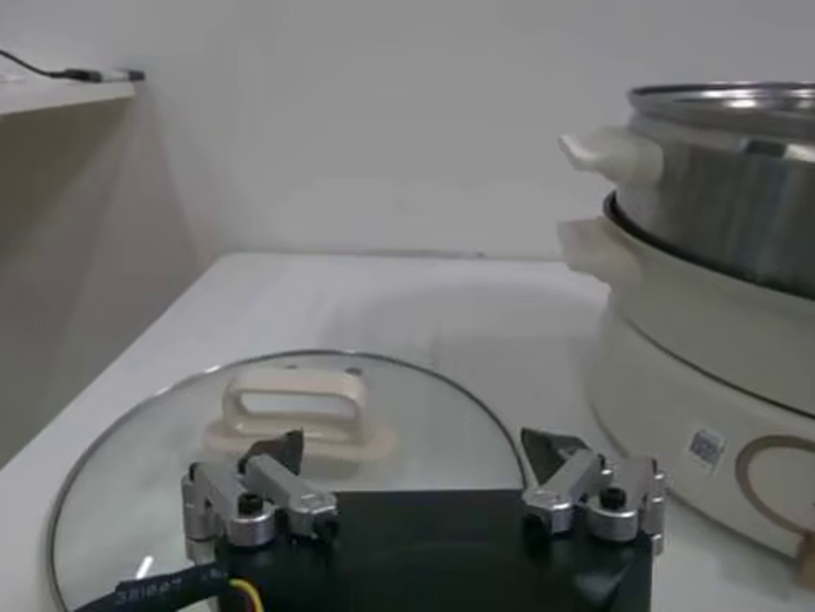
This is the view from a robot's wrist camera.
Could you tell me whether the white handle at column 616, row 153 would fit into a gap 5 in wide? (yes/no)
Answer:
yes
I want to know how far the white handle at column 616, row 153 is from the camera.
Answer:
11.6 in
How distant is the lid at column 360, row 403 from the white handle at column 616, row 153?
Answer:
7.7 in
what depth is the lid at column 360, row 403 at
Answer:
12.3 in
